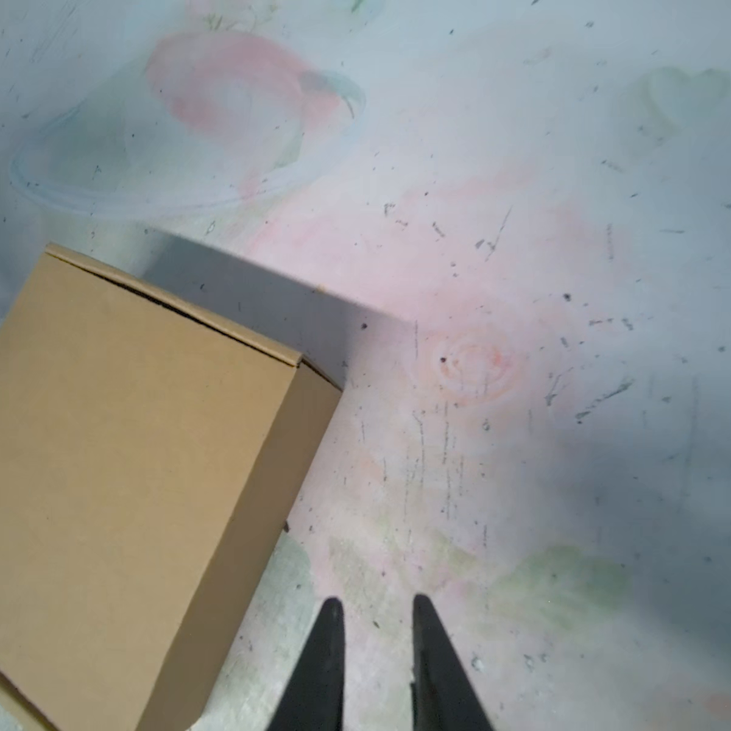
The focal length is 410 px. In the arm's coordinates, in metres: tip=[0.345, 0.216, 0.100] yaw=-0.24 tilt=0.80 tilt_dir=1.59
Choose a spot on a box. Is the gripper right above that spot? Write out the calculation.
Box: at (81, 534)
Spot straight below the gripper: (418, 572)
Gap right in the image ≈ -0.122 m
Gap up in the image ≈ 0.016 m
Image right, in the arm's axes = (cos(yaw), sin(yaw)) = (cos(-0.24), sin(-0.24)) = (0.971, -0.238)
Image up, in the arm's axes = (-sin(yaw), cos(yaw)) = (0.238, 0.971)
Move = gap right × image right + gap up × image up = -0.122 × (0.971, -0.238) + 0.016 × (0.238, 0.971) = (-0.115, 0.045) m
New position = tip + move = (0.345, 0.216) + (-0.115, 0.045) = (0.230, 0.261) m
Length of the move = √((-0.115)² + 0.045²) = 0.123 m
Lined up (within 0.02 m)? 0.123 ≥ 0.02, so no
